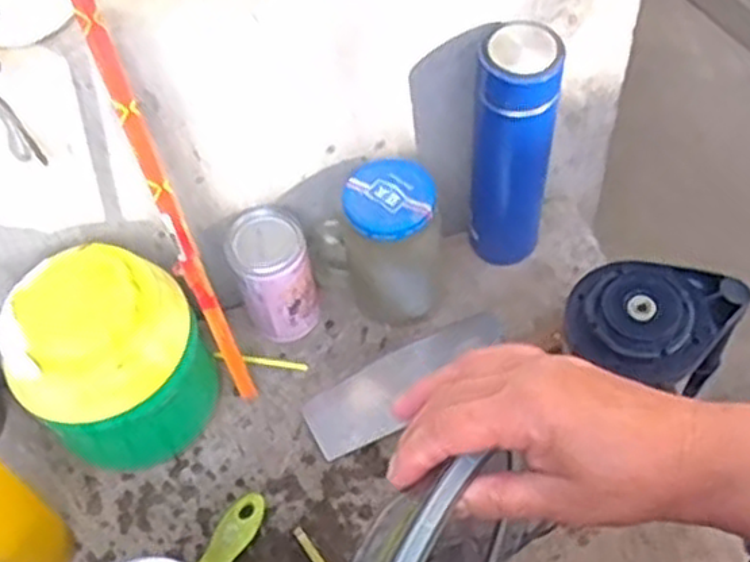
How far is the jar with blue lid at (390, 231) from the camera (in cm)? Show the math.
Opposite edges: (385, 157), (400, 325)
Actual span ≈ 14.8 cm
Span in pixels = sqrt((400 - 385)^2 + (325 - 157)^2) = 169 px
Focal length ≈ 900 px
Depth = focal length * actual span / span in pixels = 900 * 14.8 / 169 = 78.8 cm
